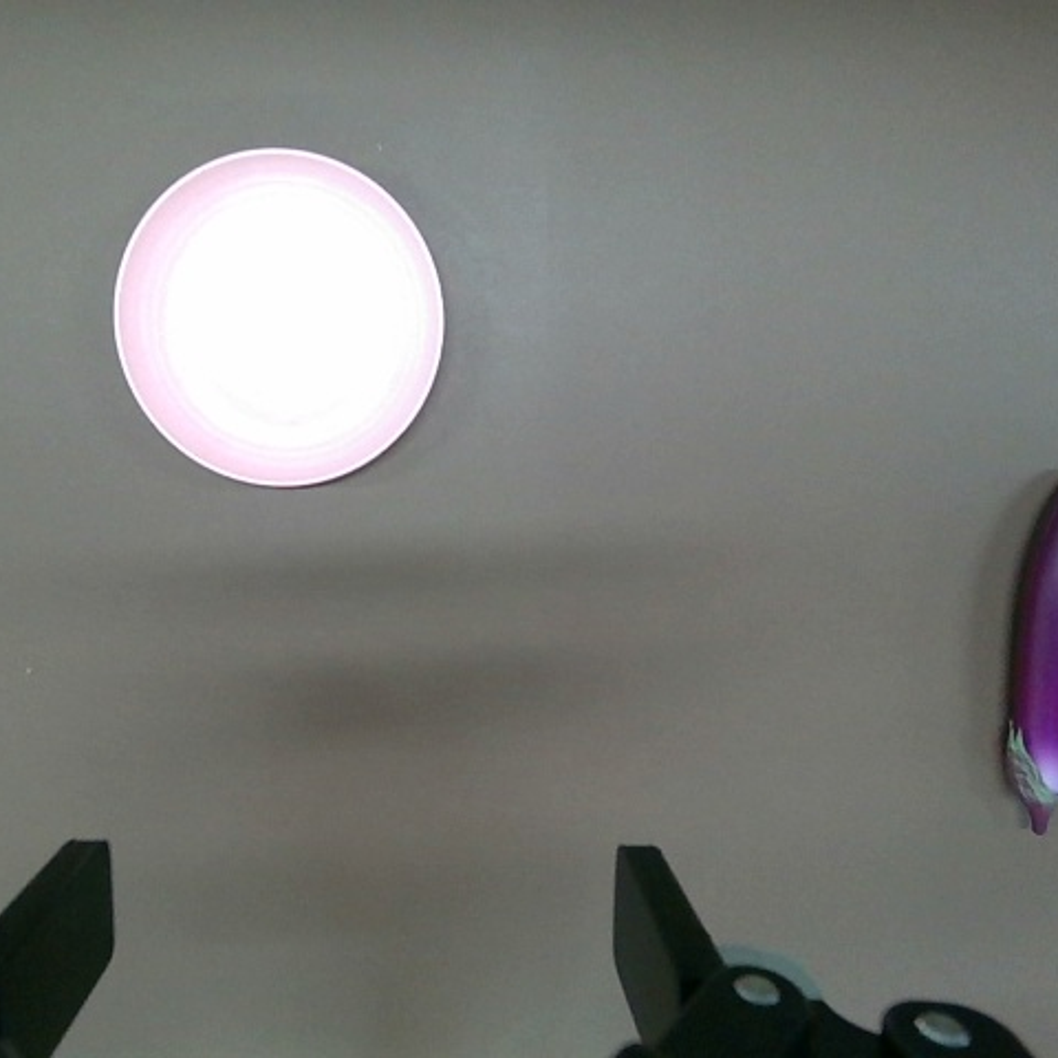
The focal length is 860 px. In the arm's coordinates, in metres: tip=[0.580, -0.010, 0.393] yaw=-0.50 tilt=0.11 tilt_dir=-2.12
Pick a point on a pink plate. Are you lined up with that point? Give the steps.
Pink plate: pixel (278, 307)
Where the gripper would land: (408, 517)
Offset right in the picture ~ -0.077 m
Offset up in the picture ~ 0.133 m
Picture right, in the arm's axes = (cos(yaw), sin(yaw)) = (cos(-0.50), sin(-0.50)) = (0.878, -0.479)
Picture up, in the arm's axes = (-sin(yaw), cos(yaw)) = (0.479, 0.878)
Move = offset right * picture right + offset up * picture up = -0.077 * (0.878, -0.479) + 0.133 * (0.479, 0.878) = (-0.004, 0.154) m
Goal = tip + move = (0.580, -0.010) + (-0.004, 0.154) = (0.576, 0.144) m
Distance to move = sqrt((-0.004)**2 + 0.154**2) = 0.154 m
Lined up (within 0.02 m)? 0.154 >= 0.02, so no
